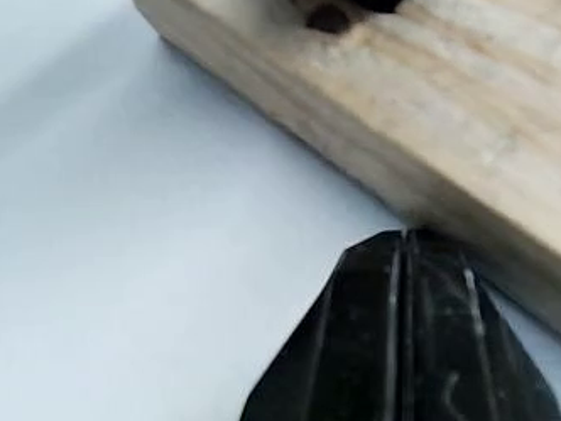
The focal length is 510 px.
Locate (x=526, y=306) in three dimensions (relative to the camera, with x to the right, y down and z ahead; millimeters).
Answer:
(37, 15, 73)

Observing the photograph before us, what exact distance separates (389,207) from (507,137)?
3.0 cm

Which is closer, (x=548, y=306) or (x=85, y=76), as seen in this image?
(x=548, y=306)

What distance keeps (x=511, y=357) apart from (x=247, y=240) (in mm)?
57

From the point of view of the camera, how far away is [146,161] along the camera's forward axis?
0.122 m

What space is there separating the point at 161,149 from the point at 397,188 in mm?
59

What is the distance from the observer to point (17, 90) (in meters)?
0.147

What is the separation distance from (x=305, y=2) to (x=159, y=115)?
0.049 meters

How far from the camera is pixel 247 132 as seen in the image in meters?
0.115

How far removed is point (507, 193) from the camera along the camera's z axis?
67 mm

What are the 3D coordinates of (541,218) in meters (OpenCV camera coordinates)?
(0.035, 0.001, 0.064)

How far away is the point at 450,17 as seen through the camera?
81mm

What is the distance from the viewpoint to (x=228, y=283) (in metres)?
0.102

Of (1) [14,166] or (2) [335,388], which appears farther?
(1) [14,166]

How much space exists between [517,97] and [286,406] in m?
0.054

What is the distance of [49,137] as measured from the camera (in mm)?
135

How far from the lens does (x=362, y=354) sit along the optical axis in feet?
0.205

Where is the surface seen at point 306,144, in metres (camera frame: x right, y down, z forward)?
(0.006, -0.014, 0.107)

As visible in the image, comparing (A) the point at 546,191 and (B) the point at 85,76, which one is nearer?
(A) the point at 546,191

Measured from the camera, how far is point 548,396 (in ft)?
0.185

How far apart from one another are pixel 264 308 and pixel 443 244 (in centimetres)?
3.7
